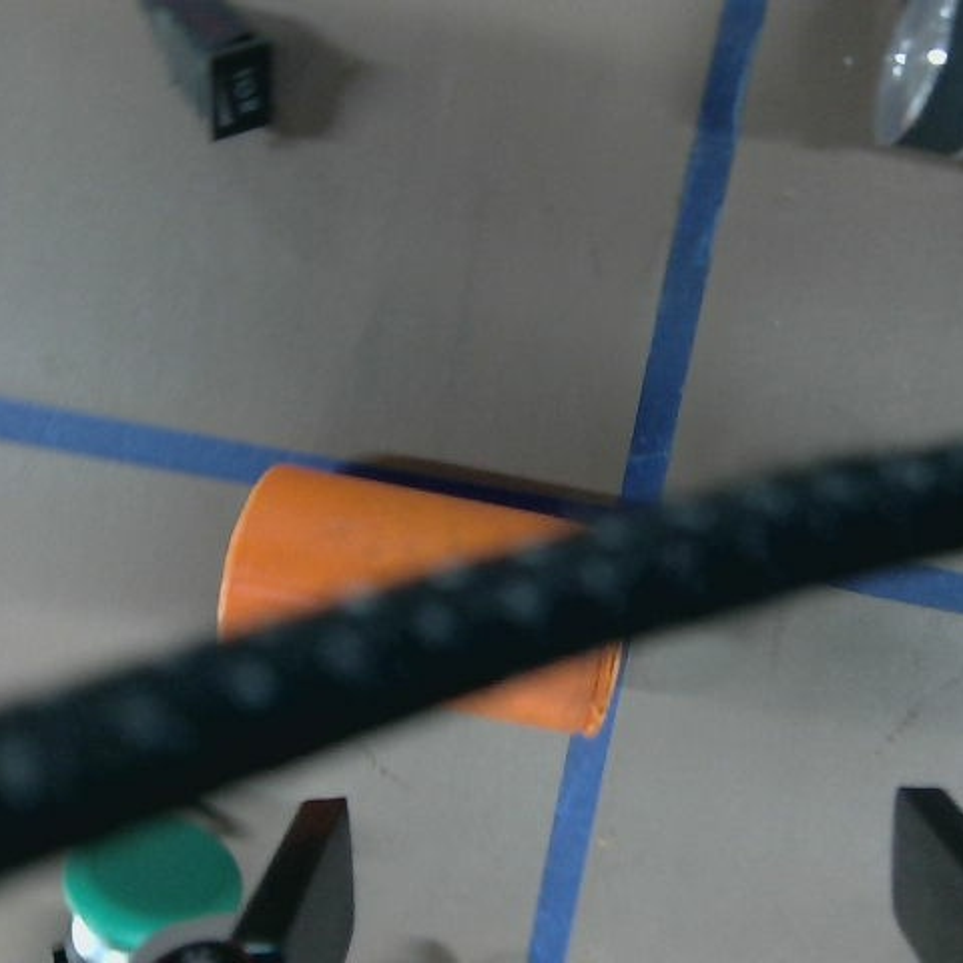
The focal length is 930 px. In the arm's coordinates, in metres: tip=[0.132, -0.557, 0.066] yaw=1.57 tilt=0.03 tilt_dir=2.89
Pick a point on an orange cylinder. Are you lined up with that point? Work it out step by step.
Orange cylinder: pixel (322, 540)
Spot straight below the gripper: (601, 737)
Offset right in the picture ~ -0.058 m
Offset up in the picture ~ 0.044 m
Picture right, in the arm's axes = (cos(yaw), sin(yaw)) = (cos(1.57), sin(1.57)) = (0.001, 1.000)
Picture up, in the arm's axes = (-sin(yaw), cos(yaw)) = (-1.000, 0.001)
Move = offset right * picture right + offset up * picture up = -0.058 * (0.001, 1.000) + 0.044 * (-1.000, 0.001) = (-0.044, -0.058) m
Target = tip + move = (0.132, -0.557) + (-0.044, -0.058) = (0.088, -0.615) m
Length of the move = sqrt((-0.044)**2 + (-0.058)**2) = 0.073 m
Lined up (within 0.02 m)? 0.073 >= 0.02, so no
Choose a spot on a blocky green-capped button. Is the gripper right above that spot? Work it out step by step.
Blocky green-capped button: pixel (161, 873)
Spot straight below the gripper: (601, 737)
Offset right in the picture ~ -0.099 m
Offset up in the picture ~ -0.032 m
Picture right, in the arm's axes = (cos(yaw), sin(yaw)) = (cos(1.57), sin(1.57)) = (0.001, 1.000)
Picture up, in the arm's axes = (-sin(yaw), cos(yaw)) = (-1.000, 0.001)
Move = offset right * picture right + offset up * picture up = -0.099 * (0.001, 1.000) + (-0.032) * (-1.000, 0.001) = (0.032, -0.099) m
Target = tip + move = (0.132, -0.557) + (0.032, -0.099) = (0.164, -0.656) m
Length of the move = sqrt(0.032**2 + (-0.099)**2) = 0.104 m
Lined up (within 0.02 m)? 0.104 >= 0.02, so no
